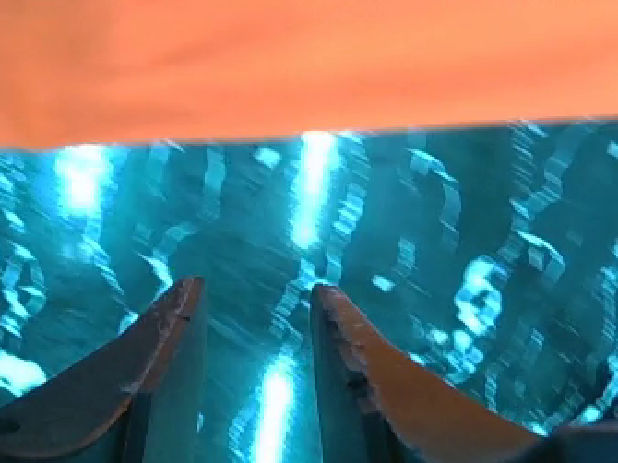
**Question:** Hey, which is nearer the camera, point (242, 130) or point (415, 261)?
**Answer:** Point (242, 130)

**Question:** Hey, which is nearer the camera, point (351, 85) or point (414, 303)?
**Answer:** Point (351, 85)

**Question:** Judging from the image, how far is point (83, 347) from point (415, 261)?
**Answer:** About 5.8 in

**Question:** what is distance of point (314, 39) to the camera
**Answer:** About 9.5 in

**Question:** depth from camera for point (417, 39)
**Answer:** About 10.4 in

